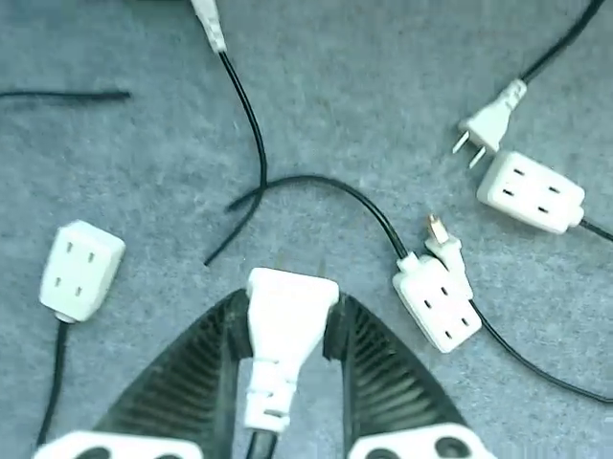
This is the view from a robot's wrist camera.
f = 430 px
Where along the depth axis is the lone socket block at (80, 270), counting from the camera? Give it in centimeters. around 23.3 cm
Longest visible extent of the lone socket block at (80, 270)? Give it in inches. around 2.3 in
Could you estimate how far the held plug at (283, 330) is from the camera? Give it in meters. around 0.114 m
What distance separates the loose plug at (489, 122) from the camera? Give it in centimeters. around 23.3 cm
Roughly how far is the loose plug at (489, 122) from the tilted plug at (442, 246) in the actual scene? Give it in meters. around 0.071 m
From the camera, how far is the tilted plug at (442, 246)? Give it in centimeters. around 23.5 cm
